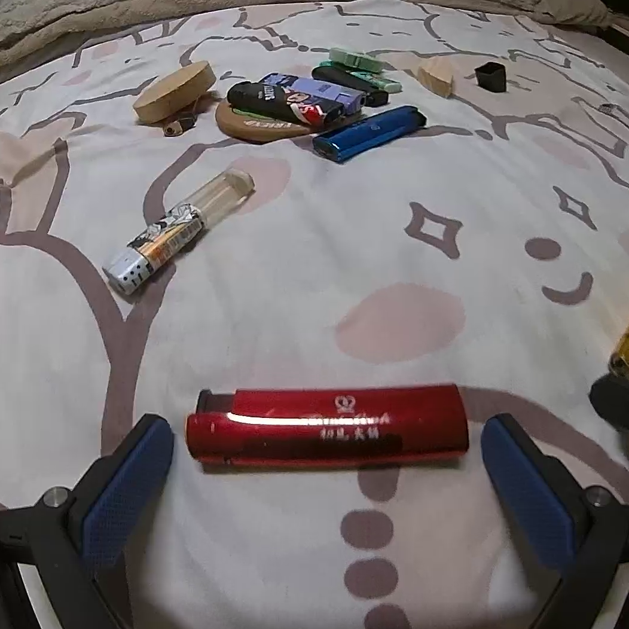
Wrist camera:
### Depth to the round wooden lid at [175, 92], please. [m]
approx. 0.204 m

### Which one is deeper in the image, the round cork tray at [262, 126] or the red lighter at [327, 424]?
the round cork tray

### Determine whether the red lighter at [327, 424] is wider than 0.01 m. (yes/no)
yes

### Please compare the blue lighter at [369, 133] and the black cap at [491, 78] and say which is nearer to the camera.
the blue lighter

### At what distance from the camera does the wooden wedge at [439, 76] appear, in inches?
approx. 9.7 in

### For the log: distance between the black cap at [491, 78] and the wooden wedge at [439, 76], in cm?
approx. 7.0 cm

